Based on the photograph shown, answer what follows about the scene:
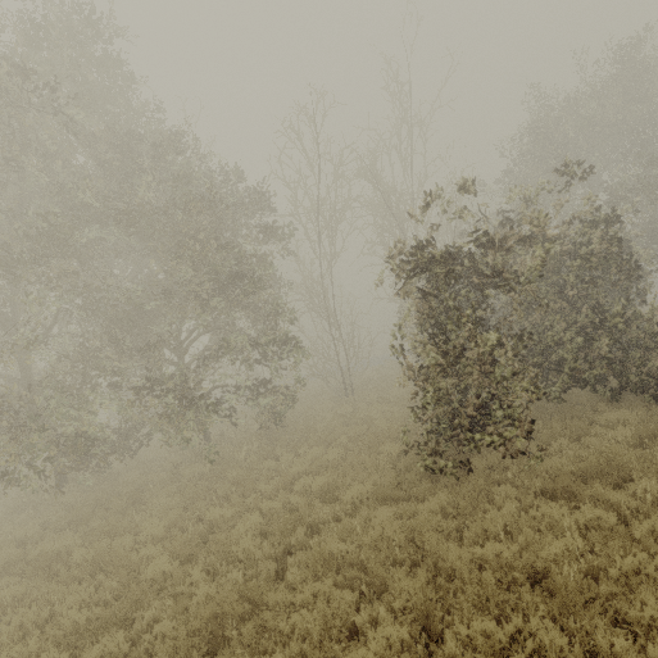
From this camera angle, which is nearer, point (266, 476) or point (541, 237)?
point (541, 237)

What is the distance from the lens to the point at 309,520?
8.05 metres

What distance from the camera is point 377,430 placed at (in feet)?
42.9

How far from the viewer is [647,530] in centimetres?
520

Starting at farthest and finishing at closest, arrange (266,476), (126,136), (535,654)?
(126,136), (266,476), (535,654)

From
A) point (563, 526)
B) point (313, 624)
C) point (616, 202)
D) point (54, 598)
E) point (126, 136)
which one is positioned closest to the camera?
point (313, 624)

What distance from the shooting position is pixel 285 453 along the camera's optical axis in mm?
12069

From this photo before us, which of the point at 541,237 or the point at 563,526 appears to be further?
the point at 541,237

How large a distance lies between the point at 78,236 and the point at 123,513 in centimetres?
777

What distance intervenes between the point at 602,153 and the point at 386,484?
2151 cm

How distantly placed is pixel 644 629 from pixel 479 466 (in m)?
4.56

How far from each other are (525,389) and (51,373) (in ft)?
43.1

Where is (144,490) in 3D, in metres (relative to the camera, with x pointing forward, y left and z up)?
(13.02, 5.77, -5.10)

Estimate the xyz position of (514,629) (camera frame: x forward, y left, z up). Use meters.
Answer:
(4.13, -1.94, -3.13)

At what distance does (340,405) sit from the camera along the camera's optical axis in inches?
685

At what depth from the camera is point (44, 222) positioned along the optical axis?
11.2 metres

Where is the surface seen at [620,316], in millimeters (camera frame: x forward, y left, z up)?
(9634, -7042, 293)

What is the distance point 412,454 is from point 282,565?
3.72 metres

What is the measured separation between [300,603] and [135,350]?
11619mm

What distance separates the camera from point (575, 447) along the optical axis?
346 inches

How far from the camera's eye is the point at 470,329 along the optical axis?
7093 millimetres

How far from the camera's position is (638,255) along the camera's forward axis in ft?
45.2

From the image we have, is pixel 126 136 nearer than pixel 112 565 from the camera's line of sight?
No
